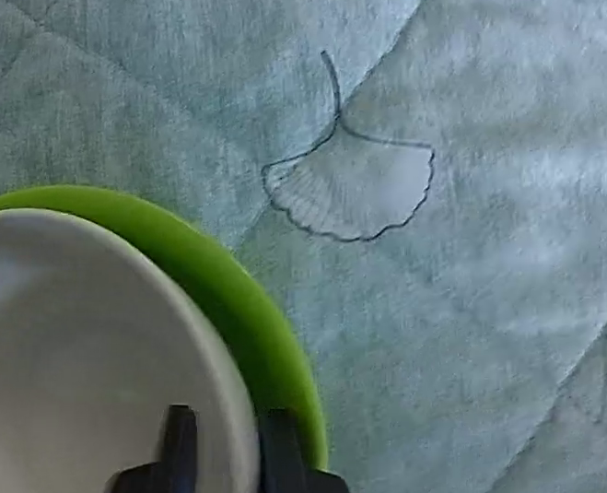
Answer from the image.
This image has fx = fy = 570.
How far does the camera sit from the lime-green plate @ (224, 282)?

11.1 cm

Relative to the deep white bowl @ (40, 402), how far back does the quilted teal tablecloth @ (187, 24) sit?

4.3 cm

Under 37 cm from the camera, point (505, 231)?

Yes

